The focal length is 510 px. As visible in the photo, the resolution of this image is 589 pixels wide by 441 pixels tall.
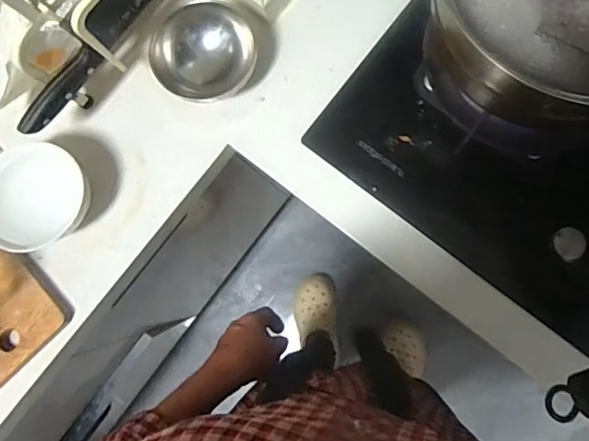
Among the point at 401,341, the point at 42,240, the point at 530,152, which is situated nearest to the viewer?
the point at 530,152

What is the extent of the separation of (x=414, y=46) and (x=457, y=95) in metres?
0.100

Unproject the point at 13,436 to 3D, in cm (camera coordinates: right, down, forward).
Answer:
(-45.2, 34.2, 95.7)

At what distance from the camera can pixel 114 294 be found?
2.193 ft

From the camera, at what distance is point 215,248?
1.345 metres

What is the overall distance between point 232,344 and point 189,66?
0.326 m

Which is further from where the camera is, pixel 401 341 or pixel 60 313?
pixel 401 341

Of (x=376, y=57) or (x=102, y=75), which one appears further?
(x=102, y=75)

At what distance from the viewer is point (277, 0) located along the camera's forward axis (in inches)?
24.56

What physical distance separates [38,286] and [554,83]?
1.993 ft

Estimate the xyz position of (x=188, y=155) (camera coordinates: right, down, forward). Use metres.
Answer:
(-0.129, -0.085, 0.647)

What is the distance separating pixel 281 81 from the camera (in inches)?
25.44

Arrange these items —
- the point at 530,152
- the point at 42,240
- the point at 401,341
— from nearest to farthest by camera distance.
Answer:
the point at 530,152
the point at 42,240
the point at 401,341

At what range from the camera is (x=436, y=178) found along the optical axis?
60.6cm

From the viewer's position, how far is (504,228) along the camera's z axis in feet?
1.938

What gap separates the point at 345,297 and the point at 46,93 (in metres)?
0.926

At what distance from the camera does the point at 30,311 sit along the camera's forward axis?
0.650 metres

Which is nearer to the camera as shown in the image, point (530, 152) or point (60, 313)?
point (530, 152)

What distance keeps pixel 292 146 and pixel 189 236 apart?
2.402ft

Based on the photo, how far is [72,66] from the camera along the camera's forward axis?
58.6cm

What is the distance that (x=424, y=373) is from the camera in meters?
1.268

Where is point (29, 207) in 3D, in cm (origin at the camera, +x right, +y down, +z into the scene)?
(-30.1, -2.1, 63.2)

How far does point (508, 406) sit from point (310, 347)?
1.628ft
